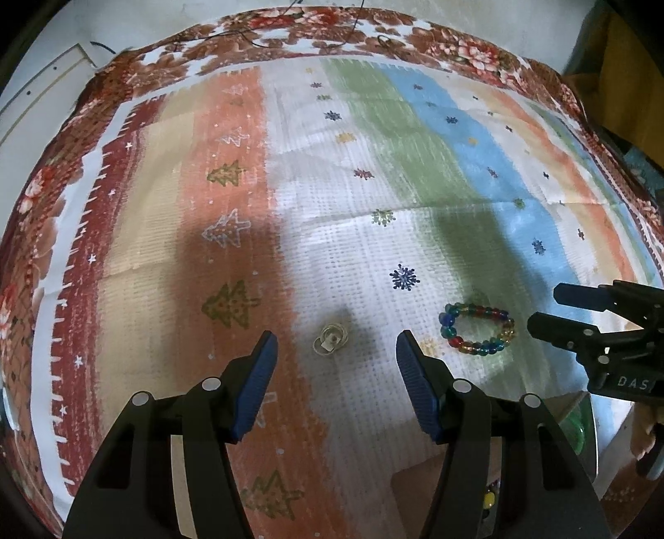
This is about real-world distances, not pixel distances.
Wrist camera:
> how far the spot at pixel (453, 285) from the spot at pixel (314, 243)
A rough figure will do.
about 12 cm
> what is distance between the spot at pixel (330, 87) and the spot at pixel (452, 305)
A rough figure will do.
about 36 cm
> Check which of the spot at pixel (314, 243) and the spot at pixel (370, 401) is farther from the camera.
the spot at pixel (314, 243)
